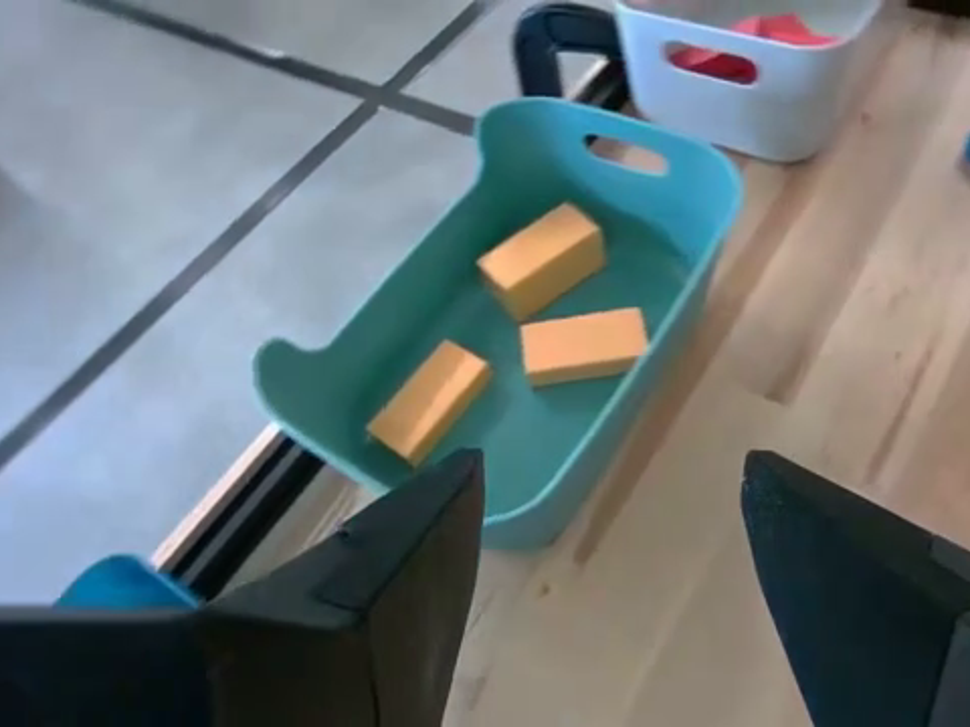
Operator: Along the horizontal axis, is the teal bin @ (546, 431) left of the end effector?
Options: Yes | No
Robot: Yes
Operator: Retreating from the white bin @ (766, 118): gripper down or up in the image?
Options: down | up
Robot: down
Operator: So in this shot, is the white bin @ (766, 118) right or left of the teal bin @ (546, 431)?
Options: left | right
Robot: right
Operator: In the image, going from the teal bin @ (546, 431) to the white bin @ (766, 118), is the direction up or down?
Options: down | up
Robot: up
